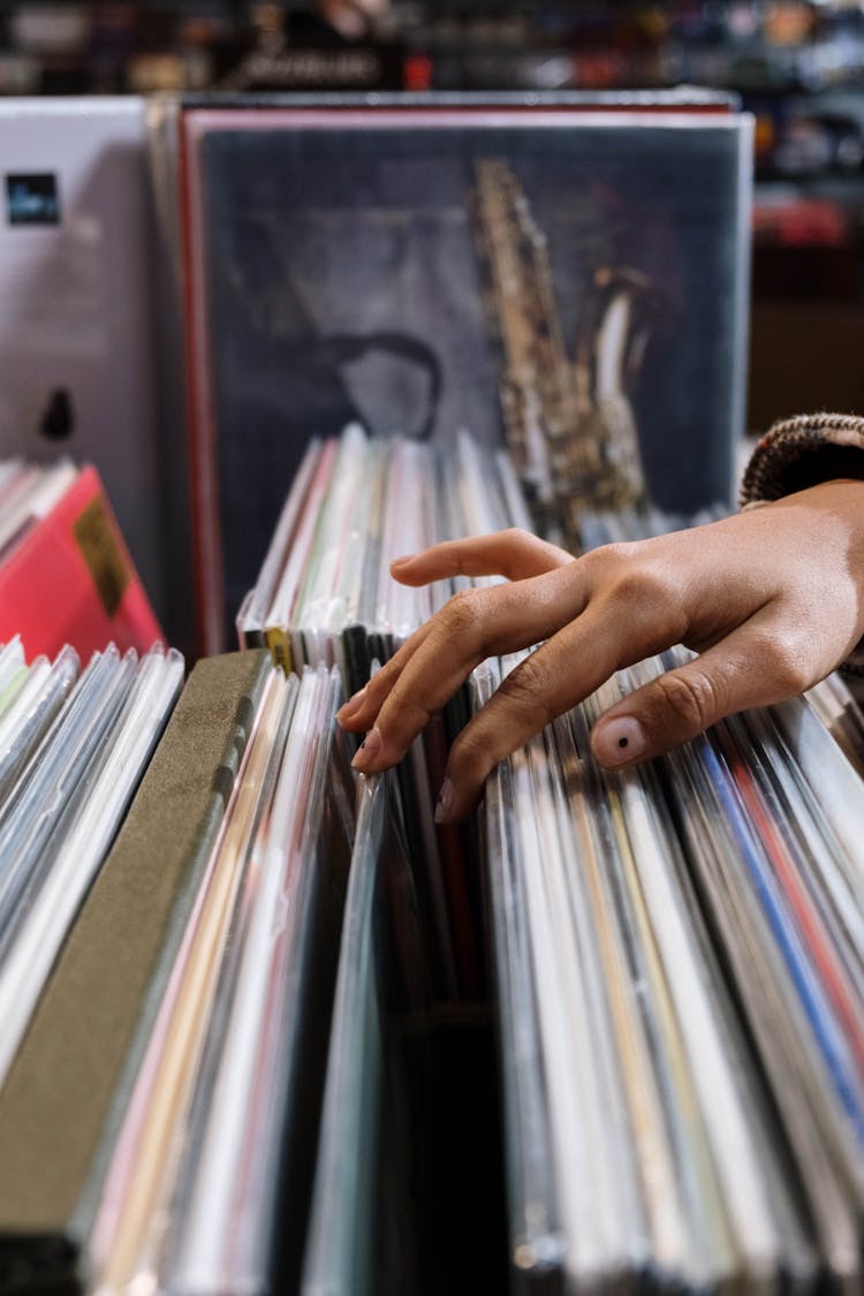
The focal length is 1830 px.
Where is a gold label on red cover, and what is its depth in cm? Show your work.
Location: (101, 553)
Edge pixels: (90, 501), (115, 611)
Size in the image = sqrt((115 - 90)^2 + (611 - 501)^2) = 113 px
True size: about 5.8 cm
Depth = focal length * true size / size in the image = 1830 * 5.8 / 113 = 93.9 cm
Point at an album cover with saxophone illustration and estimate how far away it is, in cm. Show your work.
Location: (465, 302)
Edge pixels: (189, 321), (745, 279)
Size in the image = sqrt((745 - 189)^2 + (321 - 279)^2) = 558 px
True size: about 31.0 cm
Depth = focal length * true size / size in the image = 1830 * 31.0 / 558 = 101.7 cm
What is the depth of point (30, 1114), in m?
0.487
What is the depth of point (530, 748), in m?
0.625
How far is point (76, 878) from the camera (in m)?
0.572
